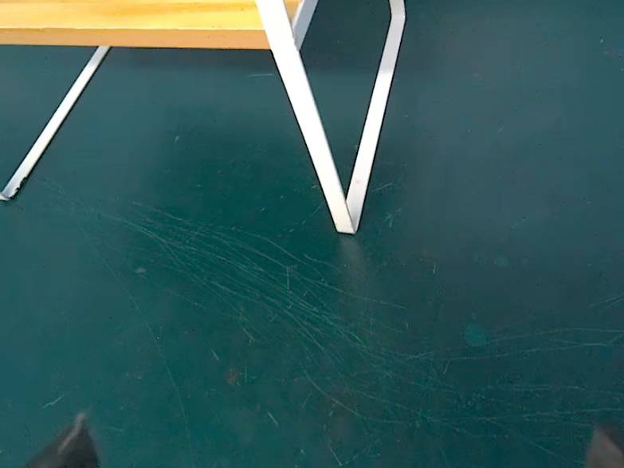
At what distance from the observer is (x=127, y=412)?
0.337m

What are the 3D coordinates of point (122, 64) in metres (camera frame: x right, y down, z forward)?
(-0.185, -0.157, 0.514)

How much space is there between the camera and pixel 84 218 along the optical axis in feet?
1.385

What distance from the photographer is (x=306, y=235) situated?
1.224ft

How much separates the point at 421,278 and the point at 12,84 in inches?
17.56

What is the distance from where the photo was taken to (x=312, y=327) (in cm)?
34.0

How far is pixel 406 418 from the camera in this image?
30.3 centimetres

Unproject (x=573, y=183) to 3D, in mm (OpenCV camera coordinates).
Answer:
(175, -33, 350)

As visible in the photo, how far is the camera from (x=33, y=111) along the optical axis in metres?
0.504

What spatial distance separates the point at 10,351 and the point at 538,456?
329mm

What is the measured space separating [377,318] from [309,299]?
0.045m

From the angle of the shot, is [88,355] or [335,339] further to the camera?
[88,355]

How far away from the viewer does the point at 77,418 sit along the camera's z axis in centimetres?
34.2

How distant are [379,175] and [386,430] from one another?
161 millimetres

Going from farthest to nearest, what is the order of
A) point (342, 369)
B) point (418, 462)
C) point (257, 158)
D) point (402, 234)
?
1. point (257, 158)
2. point (402, 234)
3. point (342, 369)
4. point (418, 462)

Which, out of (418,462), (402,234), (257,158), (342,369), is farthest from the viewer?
(257,158)

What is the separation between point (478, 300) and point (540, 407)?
2.44 inches

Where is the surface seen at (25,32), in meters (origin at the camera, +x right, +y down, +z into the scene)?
(-0.155, -0.103, 0.284)

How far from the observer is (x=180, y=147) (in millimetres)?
440

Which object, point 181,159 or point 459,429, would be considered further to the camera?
point 181,159

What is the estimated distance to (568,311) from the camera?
31.2 centimetres

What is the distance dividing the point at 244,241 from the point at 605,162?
0.826 ft

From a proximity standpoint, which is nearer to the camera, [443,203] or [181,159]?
[443,203]
